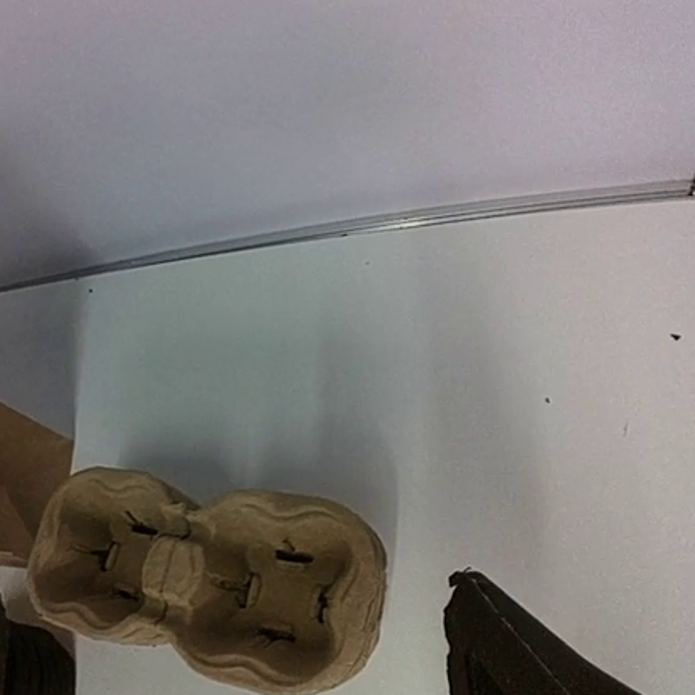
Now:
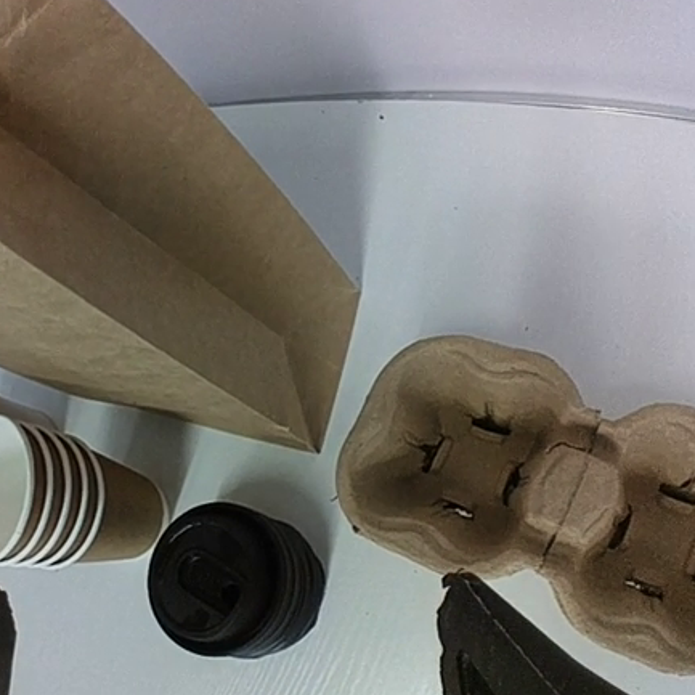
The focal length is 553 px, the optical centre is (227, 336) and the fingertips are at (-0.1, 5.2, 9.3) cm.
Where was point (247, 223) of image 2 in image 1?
out of view
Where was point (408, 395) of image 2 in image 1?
[72, 516]
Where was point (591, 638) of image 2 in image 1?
[202, 674]
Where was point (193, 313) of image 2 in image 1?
out of view
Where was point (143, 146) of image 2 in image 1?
out of view
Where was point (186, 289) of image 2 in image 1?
out of view
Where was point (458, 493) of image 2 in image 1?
[125, 582]
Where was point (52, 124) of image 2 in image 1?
out of view
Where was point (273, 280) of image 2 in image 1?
out of view
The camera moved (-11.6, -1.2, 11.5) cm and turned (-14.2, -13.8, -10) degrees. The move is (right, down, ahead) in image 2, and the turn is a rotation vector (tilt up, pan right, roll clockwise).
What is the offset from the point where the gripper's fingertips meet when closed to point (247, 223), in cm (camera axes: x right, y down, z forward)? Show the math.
Same point in image 1: out of view, so can't triangulate
Depth ≈ 26.9 cm
Right of the camera = (x − centre x) × depth / focal length = (247 − 227) × 26.9 / 553 = 1.0 cm
Down from the camera = (y − centre y) × depth / focal length = (223 − 336) × 26.9 / 553 = -5.5 cm
From the fingertips = (right, down, depth) − fingertips = (1.0, -5.5, 26.9) − (-0.1, 5.2, 9.3) = (1.1, -10.7, 17.6) cm
Is that point where the fingertips would close? no
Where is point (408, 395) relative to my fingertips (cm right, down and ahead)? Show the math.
Same point in image 1: (72, 516)
Lens distortion: too large to triangulate
Depth ≈ 25.9 cm
Right of the camera ≈ 8.8 cm
Down from the camera ≈ 2.9 cm
From the fingertips = (right, down, depth) − fingertips = (8.8, 2.9, 25.9) − (-0.1, 5.2, 9.3) = (8.9, -2.3, 16.6) cm
Is that point where the fingertips would close? no
